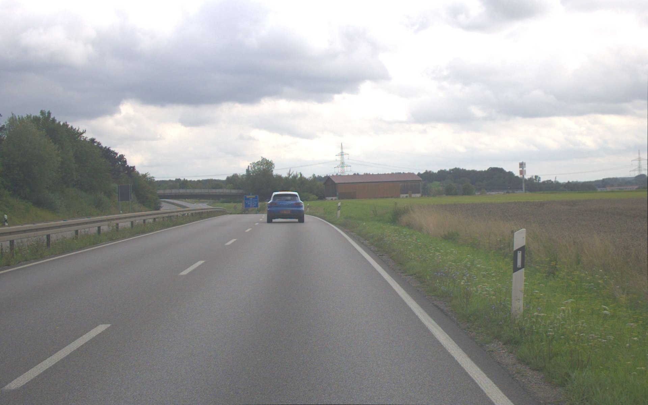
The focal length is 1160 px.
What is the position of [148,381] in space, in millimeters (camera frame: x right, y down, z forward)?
(-1351, 1418, 8999)

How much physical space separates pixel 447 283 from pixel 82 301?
16.9 feet

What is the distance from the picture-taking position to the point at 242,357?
10.4 m

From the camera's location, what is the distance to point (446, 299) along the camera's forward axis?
15846 mm

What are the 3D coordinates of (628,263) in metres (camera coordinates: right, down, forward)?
(5.57, 1.17, 20.95)

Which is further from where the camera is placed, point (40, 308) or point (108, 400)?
point (40, 308)

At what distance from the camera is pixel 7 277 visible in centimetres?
2031

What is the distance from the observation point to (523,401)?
827 cm

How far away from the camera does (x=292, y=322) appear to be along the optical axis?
13.0 meters

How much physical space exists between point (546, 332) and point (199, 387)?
12.4 ft

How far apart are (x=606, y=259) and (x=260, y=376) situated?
13551 millimetres

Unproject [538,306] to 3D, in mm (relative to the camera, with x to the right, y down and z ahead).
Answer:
(2402, 1189, 12821)

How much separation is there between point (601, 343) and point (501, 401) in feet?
6.99

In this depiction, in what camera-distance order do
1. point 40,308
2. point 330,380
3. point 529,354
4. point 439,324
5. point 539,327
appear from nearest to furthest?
point 330,380
point 529,354
point 539,327
point 439,324
point 40,308

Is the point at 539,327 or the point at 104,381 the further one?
the point at 539,327

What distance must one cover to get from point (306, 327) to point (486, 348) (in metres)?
2.16

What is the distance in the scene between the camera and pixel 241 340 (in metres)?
11.6

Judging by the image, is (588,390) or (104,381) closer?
(588,390)

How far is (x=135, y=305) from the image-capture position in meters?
15.0

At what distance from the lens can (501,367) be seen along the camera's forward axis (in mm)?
9872

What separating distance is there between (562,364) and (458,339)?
223cm

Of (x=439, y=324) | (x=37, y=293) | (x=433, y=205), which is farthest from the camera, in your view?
(x=433, y=205)

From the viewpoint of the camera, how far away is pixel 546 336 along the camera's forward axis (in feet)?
35.5
